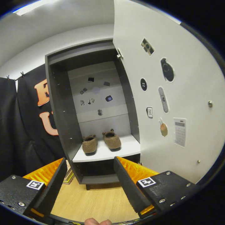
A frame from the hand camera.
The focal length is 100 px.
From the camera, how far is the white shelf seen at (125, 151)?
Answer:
around 45.9 cm
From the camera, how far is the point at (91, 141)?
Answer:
around 46.8 cm
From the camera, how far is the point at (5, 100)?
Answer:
around 68.4 cm
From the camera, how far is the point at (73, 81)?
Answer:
around 65.3 cm
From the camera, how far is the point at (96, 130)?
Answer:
around 67.9 cm
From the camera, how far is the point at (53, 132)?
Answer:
around 86.5 cm
